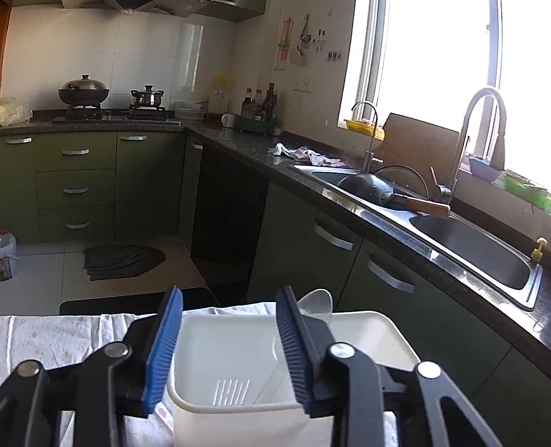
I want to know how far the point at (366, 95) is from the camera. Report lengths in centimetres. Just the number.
143.0
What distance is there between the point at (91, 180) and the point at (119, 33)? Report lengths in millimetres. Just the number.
1102
